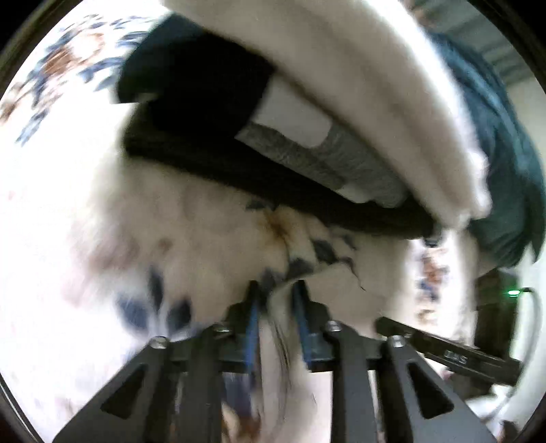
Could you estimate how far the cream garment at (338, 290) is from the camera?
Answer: 0.156 m.
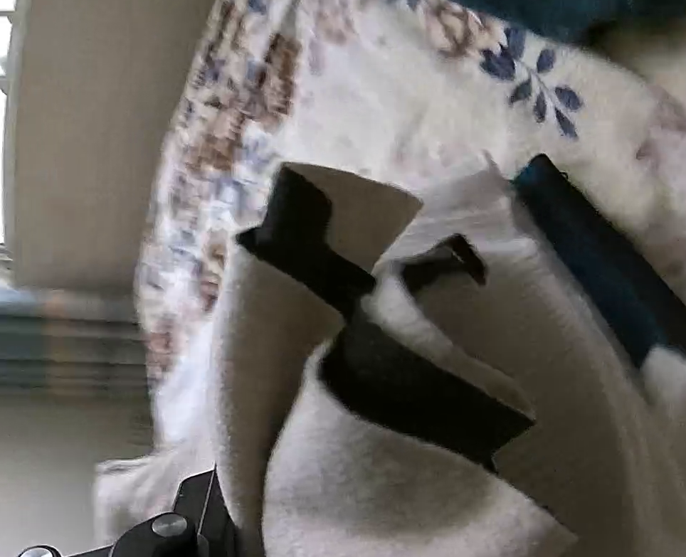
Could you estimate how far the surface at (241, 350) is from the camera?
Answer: 0.078 m.
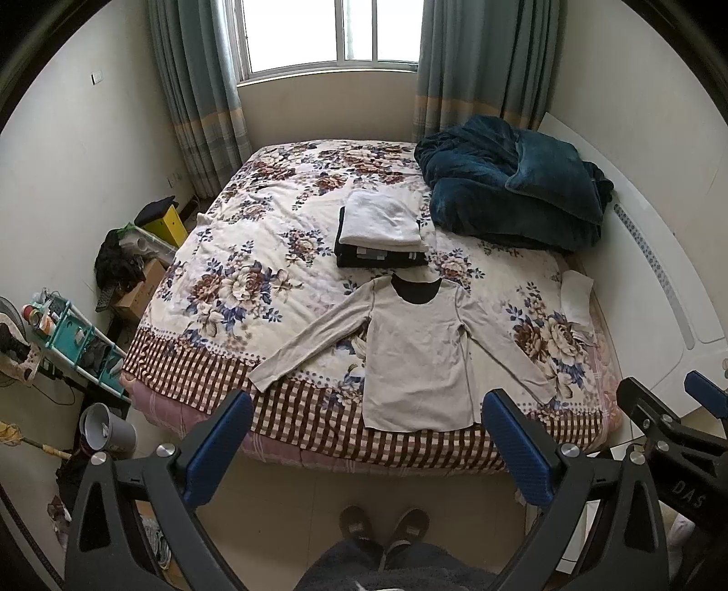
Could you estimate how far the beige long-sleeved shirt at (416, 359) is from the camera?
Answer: 0.737 m.
